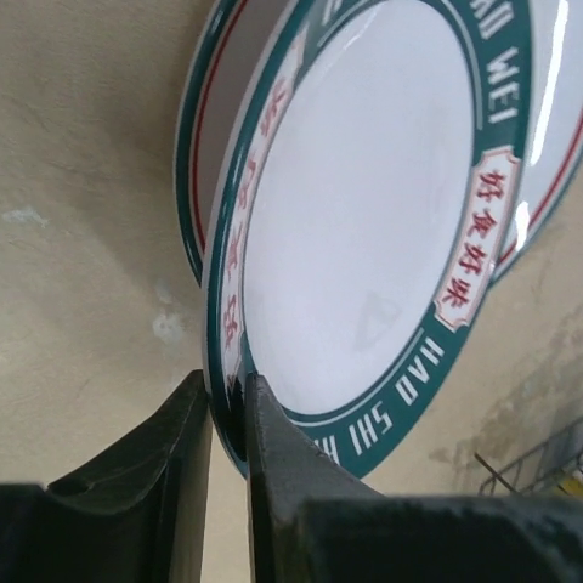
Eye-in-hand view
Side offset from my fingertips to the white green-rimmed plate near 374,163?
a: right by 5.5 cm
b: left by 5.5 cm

a

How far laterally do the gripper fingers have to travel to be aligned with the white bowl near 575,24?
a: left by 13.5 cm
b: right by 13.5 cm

b

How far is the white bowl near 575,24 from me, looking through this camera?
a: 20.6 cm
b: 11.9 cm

a

